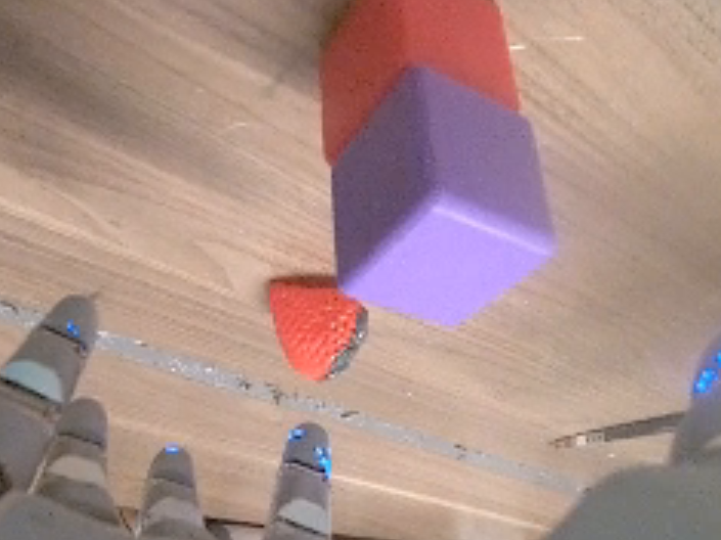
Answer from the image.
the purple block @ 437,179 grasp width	2.3 inches
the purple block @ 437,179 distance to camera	6.1 inches
